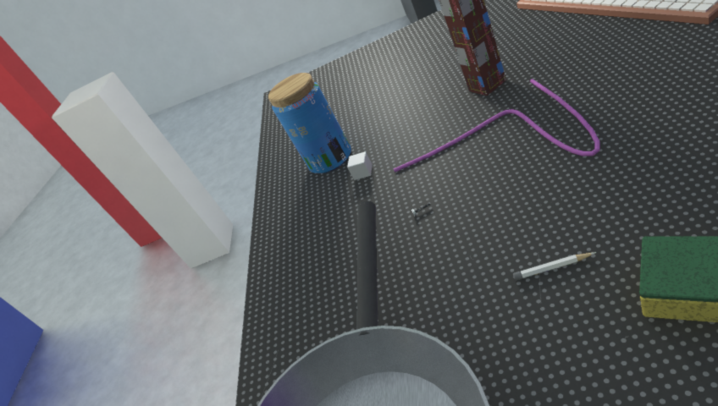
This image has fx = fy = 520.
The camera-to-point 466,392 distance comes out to 456mm.
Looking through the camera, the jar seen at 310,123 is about 800mm away.
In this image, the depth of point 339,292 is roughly 648mm.
